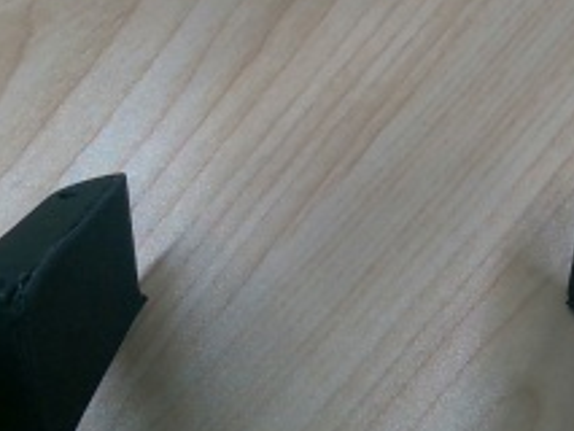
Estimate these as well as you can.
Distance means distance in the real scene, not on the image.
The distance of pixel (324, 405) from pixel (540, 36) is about 92 mm.
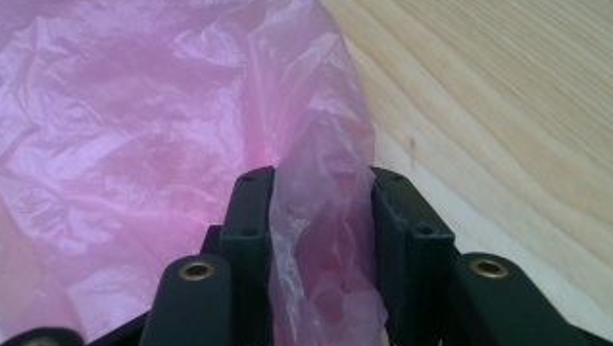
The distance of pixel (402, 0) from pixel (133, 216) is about 119 mm.
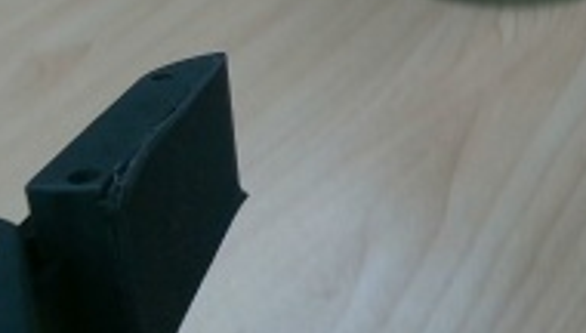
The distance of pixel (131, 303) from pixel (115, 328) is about 4 mm.
